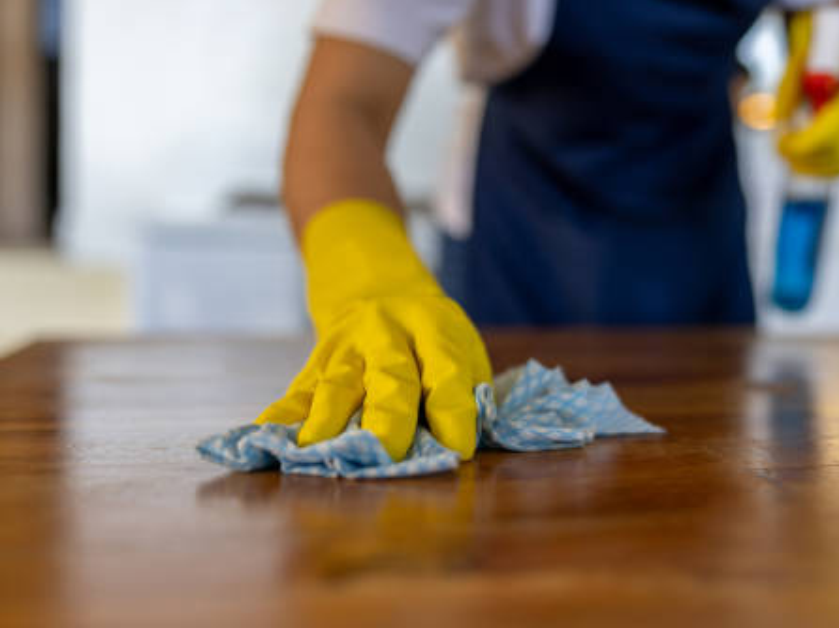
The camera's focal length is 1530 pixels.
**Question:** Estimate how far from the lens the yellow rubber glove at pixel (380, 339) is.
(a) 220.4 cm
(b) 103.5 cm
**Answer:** b

